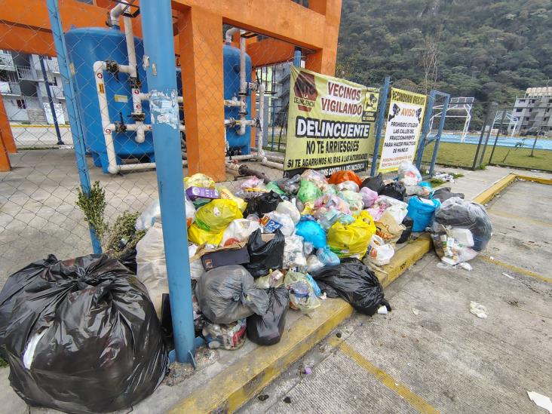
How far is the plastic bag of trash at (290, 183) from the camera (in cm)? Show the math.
Opposite edges: (276, 182), (300, 182)
Actual size ≈ 31.8 cm
Size in the image = 300 - 276 = 24 px
Focal length ≈ 280 px
Depth = focal length * actual size / size in the image = 280 * 31.8 / 24 = 371.0 cm
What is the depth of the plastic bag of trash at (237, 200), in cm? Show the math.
Opposite edges: (216, 188), (246, 207)
Actual size ≈ 34.8 cm
Size in the image = sqrt((246 - 216)^2 + (207 - 188)^2) = 36 px
Depth = focal length * actual size / size in the image = 280 * 34.8 / 36 = 270.7 cm
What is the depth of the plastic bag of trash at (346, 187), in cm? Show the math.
Opposite edges: (336, 187), (359, 187)
Actual size ≈ 35.2 cm
Size in the image = 359 - 336 = 23 px
Depth = focal length * actual size / size in the image = 280 * 35.2 / 23 = 428.5 cm
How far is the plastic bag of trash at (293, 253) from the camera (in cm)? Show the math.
Opposite edges: (294, 234), (294, 267)
Actual size ≈ 29.6 cm
Size in the image = 267 - 234 = 33 px
Depth = focal length * actual size / size in the image = 280 * 29.6 / 33 = 251.2 cm
